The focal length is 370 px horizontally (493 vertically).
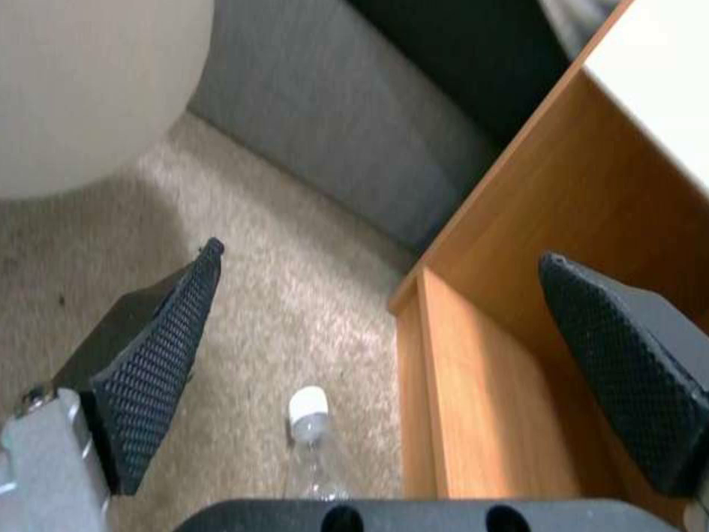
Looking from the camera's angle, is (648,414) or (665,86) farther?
(665,86)

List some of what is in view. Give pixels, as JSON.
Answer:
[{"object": "small clear bottle", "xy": [311, 433]}]

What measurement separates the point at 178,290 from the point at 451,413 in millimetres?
282

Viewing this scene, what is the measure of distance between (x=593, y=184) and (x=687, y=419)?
1.122 ft

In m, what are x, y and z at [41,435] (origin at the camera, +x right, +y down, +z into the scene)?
(-0.052, 0.021, 0.060)

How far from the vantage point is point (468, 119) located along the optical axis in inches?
16.73

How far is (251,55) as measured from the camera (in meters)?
0.40

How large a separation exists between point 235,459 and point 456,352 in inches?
8.92

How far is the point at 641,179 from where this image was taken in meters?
0.35

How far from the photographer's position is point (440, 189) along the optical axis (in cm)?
48.5

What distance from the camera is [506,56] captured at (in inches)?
14.66

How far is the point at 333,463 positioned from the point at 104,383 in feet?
0.68

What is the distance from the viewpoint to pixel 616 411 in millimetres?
87

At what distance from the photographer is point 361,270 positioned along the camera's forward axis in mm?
471

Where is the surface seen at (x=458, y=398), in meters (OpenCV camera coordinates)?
(0.097, 0.093, 0.341)

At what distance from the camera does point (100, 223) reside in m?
0.30

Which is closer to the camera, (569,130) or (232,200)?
(569,130)

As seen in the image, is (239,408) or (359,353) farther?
(359,353)
